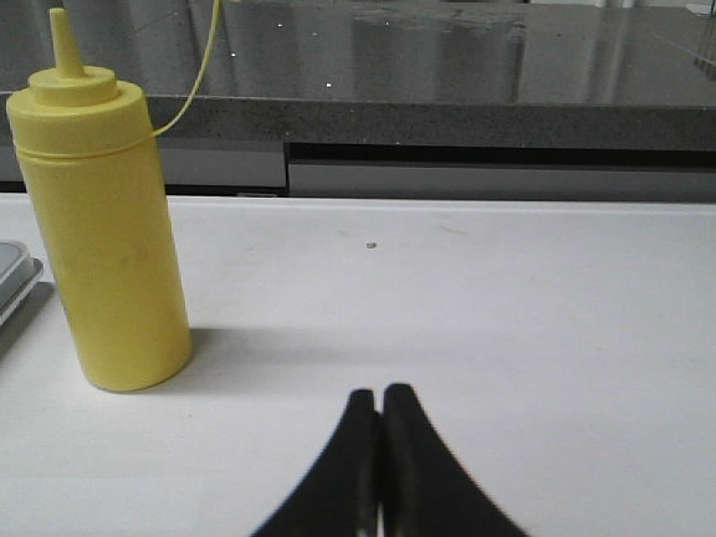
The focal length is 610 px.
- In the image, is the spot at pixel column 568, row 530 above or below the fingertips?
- below
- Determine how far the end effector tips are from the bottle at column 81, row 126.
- around 22.5 cm
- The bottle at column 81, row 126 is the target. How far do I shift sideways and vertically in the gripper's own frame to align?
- 13.6 cm to the left / 3.3 cm up
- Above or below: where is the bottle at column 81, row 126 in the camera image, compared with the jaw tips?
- above
